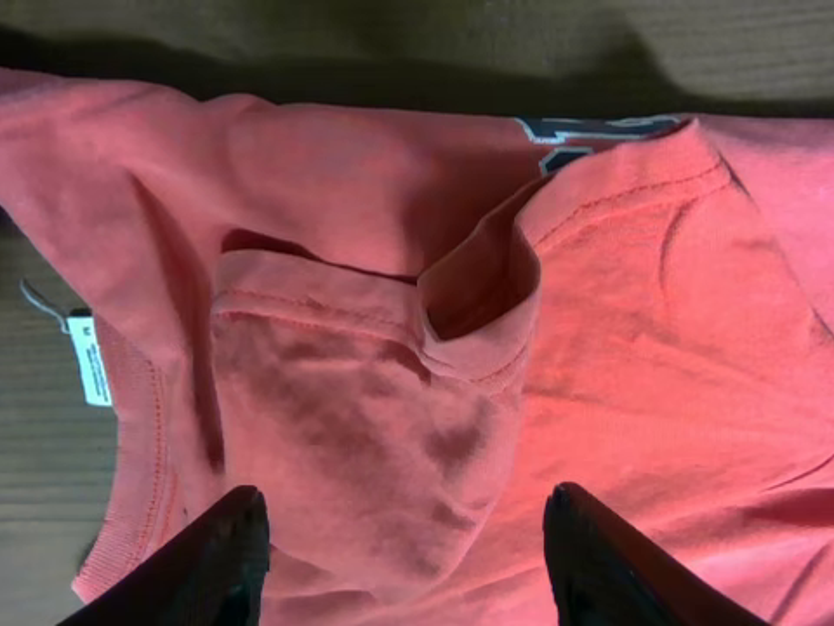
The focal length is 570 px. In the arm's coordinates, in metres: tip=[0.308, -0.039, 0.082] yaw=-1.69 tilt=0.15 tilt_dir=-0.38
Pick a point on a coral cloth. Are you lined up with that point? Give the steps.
Coral cloth: pixel (424, 331)
Where the gripper would land: (394, 353)
Error right in the picture ≈ 0.008 m
Error up in the picture ≈ 0.008 m
Picture right, in the arm's axes = (cos(yaw), sin(yaw)) = (cos(-1.69), sin(-1.69)) = (-0.119, -0.993)
Picture up, in the arm's axes = (-sin(yaw), cos(yaw)) = (0.993, -0.119)
Move = error right * picture right + error up * picture up = 0.008 * (-0.119, -0.993) + 0.008 * (0.993, -0.119) = (0.007, -0.009) m
Target = tip + move = (0.308, -0.039) + (0.007, -0.009) = (0.315, -0.048) m
Length of the move = sqrt(0.007^2 + (-0.009)^2) = 0.011 m
Lined up (within 0.02 m)? 0.011 < 0.02, so yes
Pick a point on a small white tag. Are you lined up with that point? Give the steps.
Small white tag: pixel (80, 324)
Where the gripper would land: (394, 353)
Error right in the picture ≈ -0.101 m
Error up in the picture ≈ 0.002 m
Picture right, in the arm's axes = (cos(yaw), sin(yaw)) = (cos(-1.69), sin(-1.69)) = (-0.119, -0.993)
Picture up, in the arm's axes = (-sin(yaw), cos(yaw)) = (0.993, -0.119)
Move = error right * picture right + error up * picture up = -0.101 * (-0.119, -0.993) + 0.002 * (0.993, -0.119) = (0.014, 0.100) m
Target = tip + move = (0.308, -0.039) + (0.014, 0.100) = (0.322, 0.061) m
Length of the move = sqrt(0.014^2 + 0.100^2) = 0.101 m
Lined up (within 0.02 m)? 0.101 >= 0.02, so no
